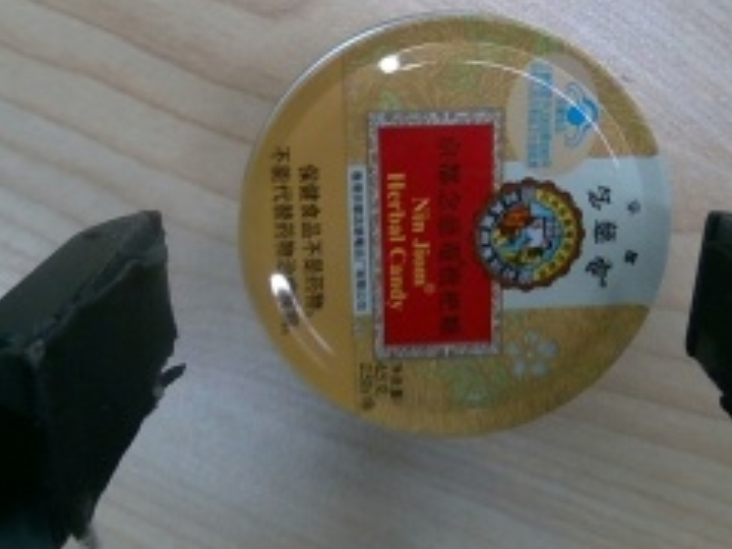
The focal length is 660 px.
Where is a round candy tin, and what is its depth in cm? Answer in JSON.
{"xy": [455, 221], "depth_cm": 10.6}
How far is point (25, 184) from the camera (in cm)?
12.9
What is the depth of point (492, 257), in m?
0.108
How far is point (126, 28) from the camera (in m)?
0.124
